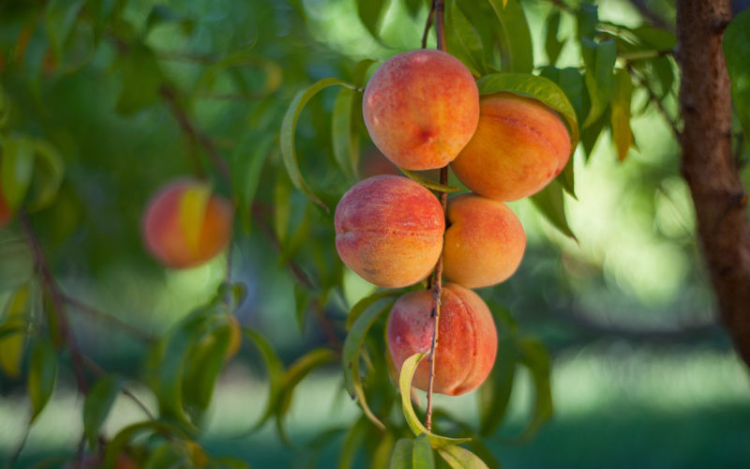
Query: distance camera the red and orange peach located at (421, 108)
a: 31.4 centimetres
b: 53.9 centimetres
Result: b
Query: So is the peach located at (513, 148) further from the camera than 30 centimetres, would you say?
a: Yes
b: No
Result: a
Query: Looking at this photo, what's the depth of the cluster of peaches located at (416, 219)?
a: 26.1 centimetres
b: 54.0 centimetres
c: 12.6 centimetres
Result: b
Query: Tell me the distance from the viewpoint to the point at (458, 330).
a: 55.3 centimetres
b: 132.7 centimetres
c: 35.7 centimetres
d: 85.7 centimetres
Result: a
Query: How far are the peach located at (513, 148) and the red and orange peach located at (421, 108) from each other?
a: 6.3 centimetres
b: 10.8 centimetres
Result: a
